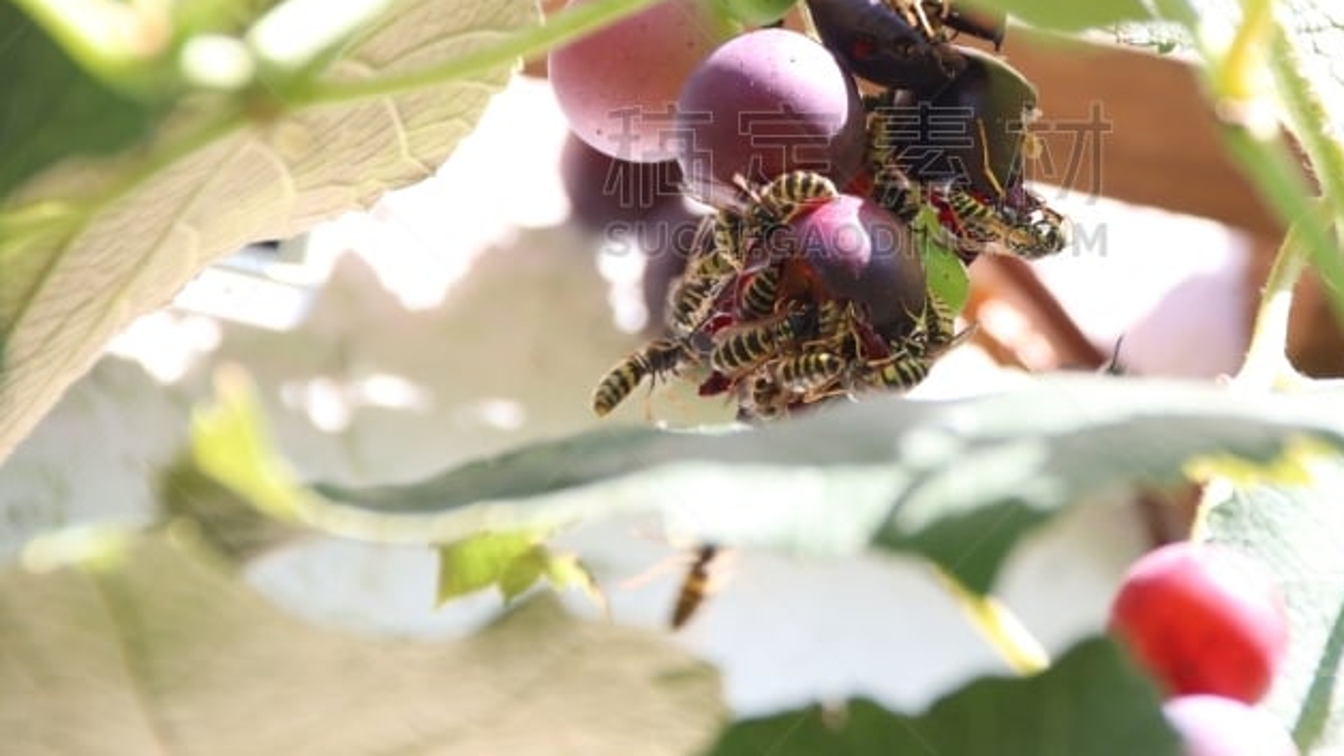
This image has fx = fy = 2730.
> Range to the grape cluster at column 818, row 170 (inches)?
Looks like 13.0 in.
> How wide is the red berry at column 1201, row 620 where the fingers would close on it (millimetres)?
About 19 mm across.
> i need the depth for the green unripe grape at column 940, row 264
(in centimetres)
Around 34.2 cm.
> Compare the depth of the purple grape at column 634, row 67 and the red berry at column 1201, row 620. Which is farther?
The more distant is the purple grape.
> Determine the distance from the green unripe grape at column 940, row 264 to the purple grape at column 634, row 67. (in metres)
0.047 m
